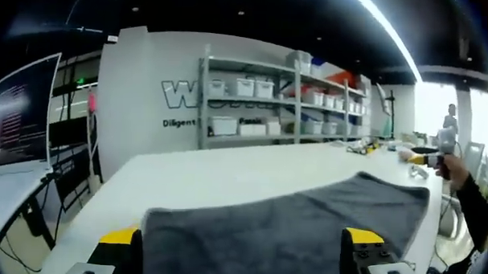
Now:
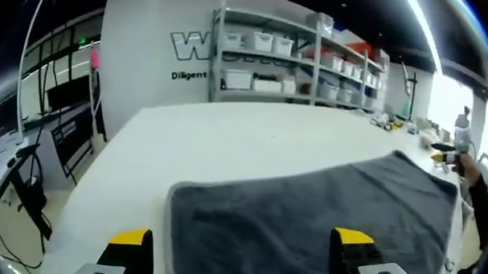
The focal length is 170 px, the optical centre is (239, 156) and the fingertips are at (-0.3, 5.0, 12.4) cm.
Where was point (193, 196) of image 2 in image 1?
[161, 218]
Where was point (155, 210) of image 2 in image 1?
[135, 226]
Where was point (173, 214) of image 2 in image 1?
[146, 231]
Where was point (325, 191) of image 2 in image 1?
[265, 216]
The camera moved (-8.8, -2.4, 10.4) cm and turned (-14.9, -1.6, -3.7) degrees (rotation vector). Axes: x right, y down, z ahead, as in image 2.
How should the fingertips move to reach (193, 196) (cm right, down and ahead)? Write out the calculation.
Match in image 1: (161, 218)
Lens distortion: too large to triangulate
Depth by eye ≈ 22.4 cm
Right of the camera ≈ -6.3 cm
Down from the camera ≈ 5.4 cm
Offset = (right, down, depth) − fingertips = (-6.3, 5.4, 22.4) − (-0.3, 5.0, 12.4) = (-6.0, 0.4, 10.0) cm
Between the fingers? no
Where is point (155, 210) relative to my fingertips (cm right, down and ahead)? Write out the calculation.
Match in image 1: (135, 226)
Lens distortion: too large to triangulate
Depth by eye ≈ 19.9 cm
Right of the camera ≈ -11.1 cm
Down from the camera ≈ 7.2 cm
Offset = (right, down, depth) − fingertips = (-11.1, 7.2, 19.9) − (-0.3, 5.0, 12.4) = (-10.8, 2.2, 7.5) cm
Between the fingers? no
